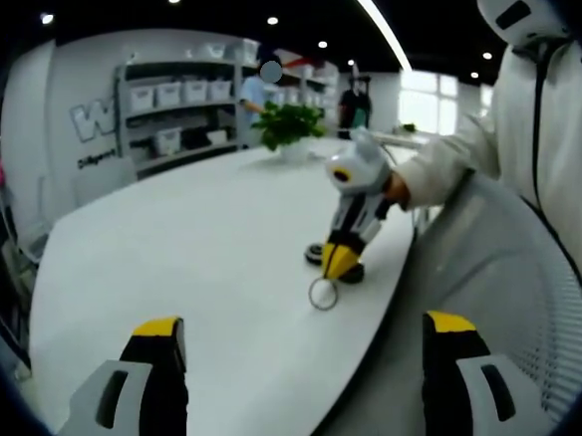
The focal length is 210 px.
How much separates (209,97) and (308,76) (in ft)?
6.624

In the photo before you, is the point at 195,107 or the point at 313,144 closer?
the point at 313,144

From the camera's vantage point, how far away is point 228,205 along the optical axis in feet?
1.823

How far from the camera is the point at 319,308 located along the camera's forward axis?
0.828 feet

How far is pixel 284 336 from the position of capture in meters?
0.216

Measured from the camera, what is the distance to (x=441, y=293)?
175 mm

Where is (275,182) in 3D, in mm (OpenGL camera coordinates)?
(-53, 121, -718)

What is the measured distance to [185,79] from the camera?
2060mm

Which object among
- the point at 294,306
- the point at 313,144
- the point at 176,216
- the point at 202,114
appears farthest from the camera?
the point at 202,114

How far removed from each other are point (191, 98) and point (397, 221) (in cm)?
231.6

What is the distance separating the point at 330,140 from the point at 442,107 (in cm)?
402.5

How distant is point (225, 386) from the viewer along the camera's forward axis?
6.09 inches

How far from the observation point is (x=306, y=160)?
3.328ft

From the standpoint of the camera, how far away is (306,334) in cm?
21.7

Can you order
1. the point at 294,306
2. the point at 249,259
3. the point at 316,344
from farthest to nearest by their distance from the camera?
the point at 249,259, the point at 294,306, the point at 316,344

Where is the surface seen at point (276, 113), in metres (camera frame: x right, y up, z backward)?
(-0.070, 0.475, -0.886)

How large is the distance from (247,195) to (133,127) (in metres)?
2.344

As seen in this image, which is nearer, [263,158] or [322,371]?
[322,371]

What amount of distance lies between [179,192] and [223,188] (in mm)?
171

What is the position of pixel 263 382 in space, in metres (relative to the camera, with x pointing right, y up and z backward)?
(-0.029, -0.163, -0.162)

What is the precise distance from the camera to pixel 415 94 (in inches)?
148.67

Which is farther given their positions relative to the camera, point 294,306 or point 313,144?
point 313,144

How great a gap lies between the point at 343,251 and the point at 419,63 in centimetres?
571.5
